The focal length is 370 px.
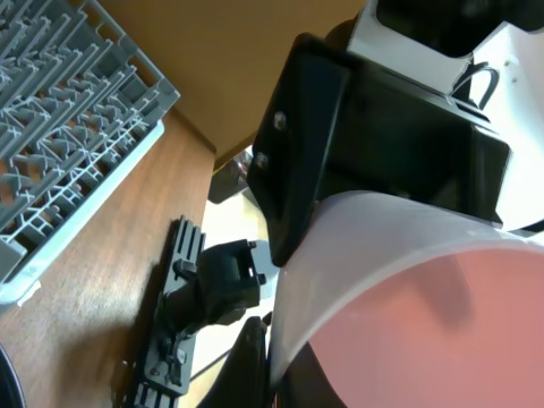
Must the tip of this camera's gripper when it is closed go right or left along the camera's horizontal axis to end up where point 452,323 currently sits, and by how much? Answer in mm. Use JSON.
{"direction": "right", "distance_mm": 60}

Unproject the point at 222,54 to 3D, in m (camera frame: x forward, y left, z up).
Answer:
(0.787, 0.105, 0.319)

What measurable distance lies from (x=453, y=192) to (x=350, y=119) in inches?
2.12

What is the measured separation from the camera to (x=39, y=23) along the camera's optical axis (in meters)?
0.508

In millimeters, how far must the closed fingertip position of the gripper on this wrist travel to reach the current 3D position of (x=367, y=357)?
49

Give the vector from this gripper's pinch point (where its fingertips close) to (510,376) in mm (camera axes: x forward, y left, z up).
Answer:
(18, -75, -20)

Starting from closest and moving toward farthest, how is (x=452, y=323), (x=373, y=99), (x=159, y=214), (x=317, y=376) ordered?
(x=317, y=376), (x=452, y=323), (x=373, y=99), (x=159, y=214)

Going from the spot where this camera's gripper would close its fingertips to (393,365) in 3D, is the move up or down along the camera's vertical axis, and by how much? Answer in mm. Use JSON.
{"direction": "down", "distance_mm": 22}

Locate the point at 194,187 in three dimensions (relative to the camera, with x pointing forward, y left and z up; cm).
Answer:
(77.9, 16.4, 3.5)

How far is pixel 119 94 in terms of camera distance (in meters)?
0.676

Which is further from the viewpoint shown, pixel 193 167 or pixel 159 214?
pixel 193 167

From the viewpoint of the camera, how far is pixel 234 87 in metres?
0.839

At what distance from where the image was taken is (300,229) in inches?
4.63

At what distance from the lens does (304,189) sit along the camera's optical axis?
122 millimetres

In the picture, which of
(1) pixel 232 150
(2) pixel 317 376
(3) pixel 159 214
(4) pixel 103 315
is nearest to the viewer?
(2) pixel 317 376

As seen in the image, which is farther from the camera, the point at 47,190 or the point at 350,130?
the point at 47,190

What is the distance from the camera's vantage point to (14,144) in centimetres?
42.5

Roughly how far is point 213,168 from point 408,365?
84.8cm

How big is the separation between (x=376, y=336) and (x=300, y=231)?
0.047 meters

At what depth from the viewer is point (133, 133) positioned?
66.9 cm

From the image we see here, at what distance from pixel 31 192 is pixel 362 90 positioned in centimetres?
42.4

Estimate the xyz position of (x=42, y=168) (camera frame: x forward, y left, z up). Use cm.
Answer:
(46.3, 28.9, 4.5)

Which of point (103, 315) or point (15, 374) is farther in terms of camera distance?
point (103, 315)

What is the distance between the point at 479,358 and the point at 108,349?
0.421m

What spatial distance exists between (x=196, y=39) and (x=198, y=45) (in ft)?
0.046

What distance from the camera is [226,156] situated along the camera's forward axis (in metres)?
0.967

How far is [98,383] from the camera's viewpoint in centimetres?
39.7
